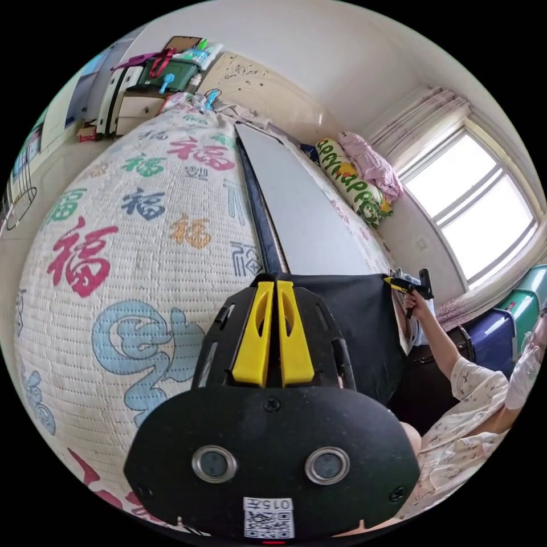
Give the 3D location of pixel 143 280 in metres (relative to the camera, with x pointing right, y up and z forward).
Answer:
(-0.255, -0.003, 0.250)

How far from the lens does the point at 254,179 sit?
634 millimetres

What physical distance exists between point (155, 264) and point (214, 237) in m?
0.162

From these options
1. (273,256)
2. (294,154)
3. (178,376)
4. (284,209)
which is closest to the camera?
(178,376)

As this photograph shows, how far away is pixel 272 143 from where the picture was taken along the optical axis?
4.173 feet

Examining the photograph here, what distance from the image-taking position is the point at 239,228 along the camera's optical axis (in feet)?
1.472

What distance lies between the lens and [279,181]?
2.489 feet

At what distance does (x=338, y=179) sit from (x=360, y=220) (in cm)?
65.4

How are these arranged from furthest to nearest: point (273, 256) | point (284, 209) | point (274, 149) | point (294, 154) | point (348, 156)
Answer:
point (348, 156) > point (294, 154) > point (274, 149) > point (284, 209) > point (273, 256)

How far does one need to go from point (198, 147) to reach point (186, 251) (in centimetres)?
65.7

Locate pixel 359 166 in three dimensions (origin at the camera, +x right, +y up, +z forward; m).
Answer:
(1.146, 1.522, 1.662)

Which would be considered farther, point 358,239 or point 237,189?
point 358,239

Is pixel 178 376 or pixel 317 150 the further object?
pixel 317 150

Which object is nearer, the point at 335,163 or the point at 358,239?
the point at 358,239

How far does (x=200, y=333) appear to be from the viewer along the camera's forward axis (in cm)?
27.7

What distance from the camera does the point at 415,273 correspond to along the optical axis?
1787mm

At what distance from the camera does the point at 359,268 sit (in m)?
0.792

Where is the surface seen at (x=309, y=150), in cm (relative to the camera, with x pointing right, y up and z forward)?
(56.7, 213.8, 211.8)

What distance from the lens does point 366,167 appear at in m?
1.572

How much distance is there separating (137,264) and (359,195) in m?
2.194

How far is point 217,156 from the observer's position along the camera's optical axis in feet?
2.004

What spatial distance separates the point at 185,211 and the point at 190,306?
257 mm

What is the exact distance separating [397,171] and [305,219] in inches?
109.12
